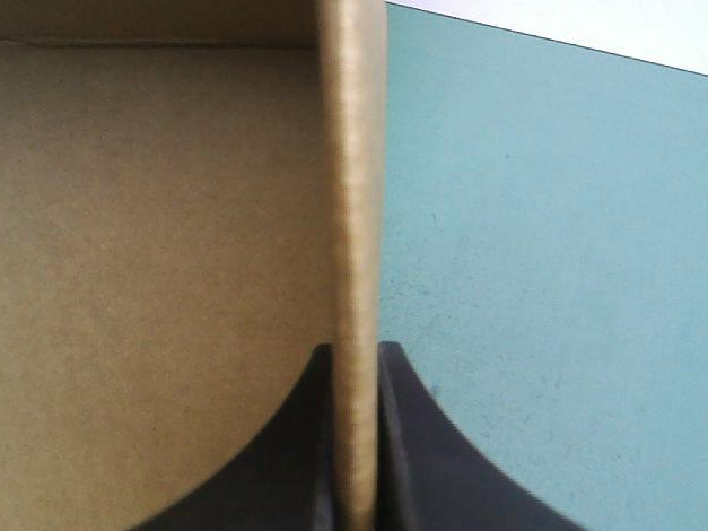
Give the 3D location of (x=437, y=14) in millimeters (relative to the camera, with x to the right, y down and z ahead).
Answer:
(83, -250, 546)

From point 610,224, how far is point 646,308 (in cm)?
7.4

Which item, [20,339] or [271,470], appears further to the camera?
[20,339]

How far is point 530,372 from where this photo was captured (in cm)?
42.6

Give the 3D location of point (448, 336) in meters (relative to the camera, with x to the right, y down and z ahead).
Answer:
(0.074, 0.055, 0.437)

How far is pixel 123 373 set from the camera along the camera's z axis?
0.535 feet

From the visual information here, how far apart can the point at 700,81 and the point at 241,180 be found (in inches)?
20.54

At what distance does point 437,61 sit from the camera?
1.732 ft

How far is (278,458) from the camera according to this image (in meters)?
0.078

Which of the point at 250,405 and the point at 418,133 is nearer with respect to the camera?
the point at 250,405

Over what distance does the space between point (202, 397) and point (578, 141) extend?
43.6 cm

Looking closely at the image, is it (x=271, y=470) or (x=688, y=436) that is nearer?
(x=271, y=470)

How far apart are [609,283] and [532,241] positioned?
0.066m

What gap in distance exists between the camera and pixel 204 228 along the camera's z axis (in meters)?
0.157

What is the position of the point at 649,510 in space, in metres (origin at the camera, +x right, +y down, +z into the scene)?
(0.201, 0.166, 0.393)

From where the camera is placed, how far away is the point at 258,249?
156 millimetres

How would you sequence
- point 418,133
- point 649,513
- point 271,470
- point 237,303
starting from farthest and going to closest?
point 418,133 > point 649,513 > point 237,303 > point 271,470

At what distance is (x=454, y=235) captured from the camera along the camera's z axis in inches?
18.36

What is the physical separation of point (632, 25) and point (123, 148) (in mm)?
539

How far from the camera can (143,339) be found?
0.162m

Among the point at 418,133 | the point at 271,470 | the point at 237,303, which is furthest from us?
the point at 418,133

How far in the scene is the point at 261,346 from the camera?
0.521 feet

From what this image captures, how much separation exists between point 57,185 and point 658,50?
55.0 cm
